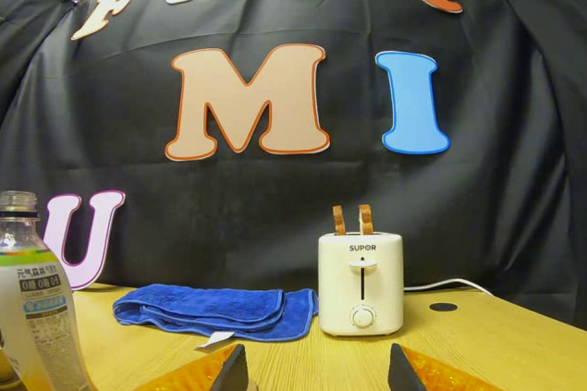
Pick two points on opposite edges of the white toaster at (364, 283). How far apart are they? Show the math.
Real size: about 12.5 cm
Opposite edges: (318, 283), (402, 283)
Size in pixels = 402 - 318 = 84 px
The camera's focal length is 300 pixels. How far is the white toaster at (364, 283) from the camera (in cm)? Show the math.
Distance = focal length * real size / size in pixels = 300 * 12.5 / 84 = 44.6 cm
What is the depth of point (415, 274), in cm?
68.0
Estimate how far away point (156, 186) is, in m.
0.652
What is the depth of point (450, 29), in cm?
64.6
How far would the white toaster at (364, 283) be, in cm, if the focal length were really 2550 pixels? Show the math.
Distance = focal length * real size / size in pixels = 2550 * 12.5 / 84 = 379.5 cm
